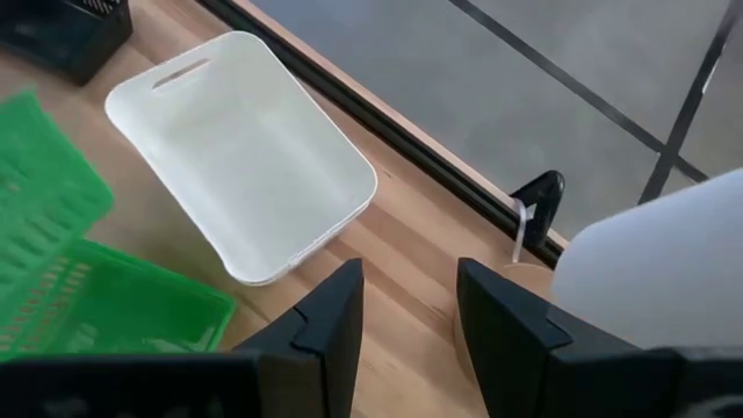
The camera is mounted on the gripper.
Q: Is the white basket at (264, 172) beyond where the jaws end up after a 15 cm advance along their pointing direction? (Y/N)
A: Y
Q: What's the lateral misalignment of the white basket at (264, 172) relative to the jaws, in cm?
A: left by 13.0 cm
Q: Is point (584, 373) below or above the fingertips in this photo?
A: below
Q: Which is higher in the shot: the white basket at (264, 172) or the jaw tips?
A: the white basket at (264, 172)
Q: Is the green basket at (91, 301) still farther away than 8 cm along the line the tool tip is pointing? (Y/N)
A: Y
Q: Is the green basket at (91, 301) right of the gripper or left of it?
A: left
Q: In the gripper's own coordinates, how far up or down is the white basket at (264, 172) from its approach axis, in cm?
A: down by 4.5 cm
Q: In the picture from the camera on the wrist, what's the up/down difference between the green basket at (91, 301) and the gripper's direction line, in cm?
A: down by 13.6 cm
